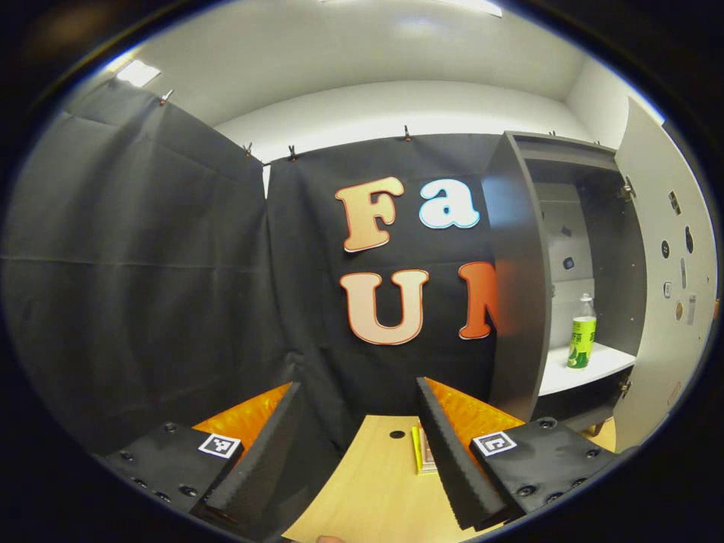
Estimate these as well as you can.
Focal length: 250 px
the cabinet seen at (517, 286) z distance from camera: 50.8 centimetres
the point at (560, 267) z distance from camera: 58.8 centimetres
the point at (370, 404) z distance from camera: 89.9 centimetres
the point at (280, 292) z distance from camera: 94.8 centimetres
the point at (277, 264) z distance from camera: 96.4 centimetres
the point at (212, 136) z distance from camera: 63.0 centimetres
